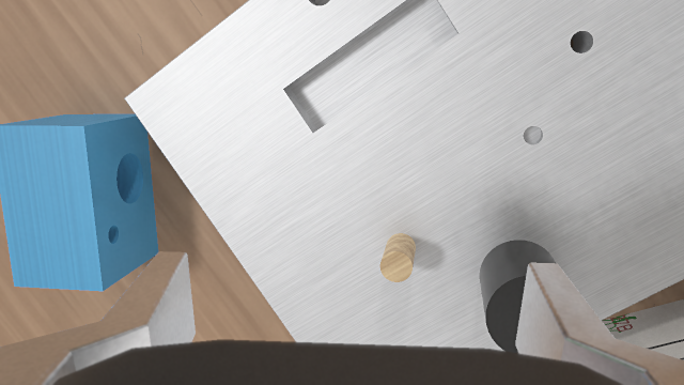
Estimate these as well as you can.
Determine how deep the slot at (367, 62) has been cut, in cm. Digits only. 1.1
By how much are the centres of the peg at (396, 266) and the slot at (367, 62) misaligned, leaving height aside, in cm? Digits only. 7.7
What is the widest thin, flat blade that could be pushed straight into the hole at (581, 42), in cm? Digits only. 0.8
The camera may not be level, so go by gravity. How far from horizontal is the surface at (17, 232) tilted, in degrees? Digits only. 0
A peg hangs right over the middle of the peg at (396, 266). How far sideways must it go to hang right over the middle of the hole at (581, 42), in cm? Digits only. 10.5
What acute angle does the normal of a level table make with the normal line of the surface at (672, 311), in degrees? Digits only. 90
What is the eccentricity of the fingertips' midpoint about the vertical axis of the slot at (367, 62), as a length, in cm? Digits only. 4.5
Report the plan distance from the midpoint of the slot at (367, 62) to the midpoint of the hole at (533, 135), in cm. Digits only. 7.0
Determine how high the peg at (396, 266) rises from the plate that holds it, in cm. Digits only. 2.4
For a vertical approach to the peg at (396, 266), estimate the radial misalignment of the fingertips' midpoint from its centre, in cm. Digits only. 3.4
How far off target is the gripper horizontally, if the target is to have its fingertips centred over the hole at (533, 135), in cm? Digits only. 5.1
